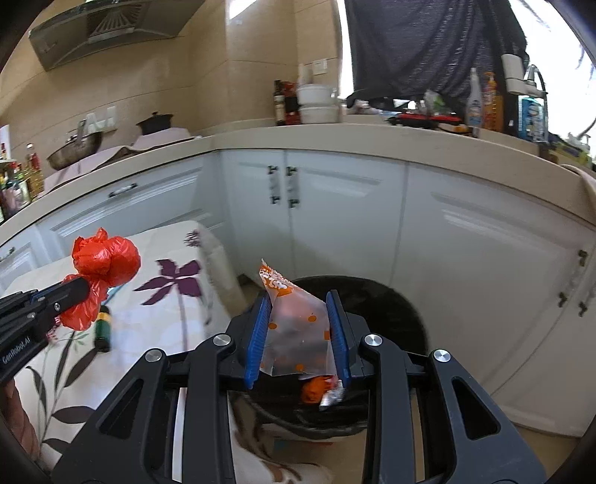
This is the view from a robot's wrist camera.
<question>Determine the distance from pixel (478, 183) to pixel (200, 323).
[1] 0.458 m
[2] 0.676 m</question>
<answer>1</answer>
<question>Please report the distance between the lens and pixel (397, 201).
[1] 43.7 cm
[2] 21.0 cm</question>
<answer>1</answer>
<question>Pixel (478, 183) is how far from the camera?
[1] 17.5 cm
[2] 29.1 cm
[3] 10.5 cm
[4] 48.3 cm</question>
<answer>2</answer>
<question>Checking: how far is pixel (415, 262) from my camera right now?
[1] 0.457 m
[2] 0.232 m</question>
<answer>1</answer>
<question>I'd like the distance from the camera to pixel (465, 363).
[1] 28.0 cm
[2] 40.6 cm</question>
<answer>2</answer>
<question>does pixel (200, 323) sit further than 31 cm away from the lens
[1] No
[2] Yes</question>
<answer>1</answer>
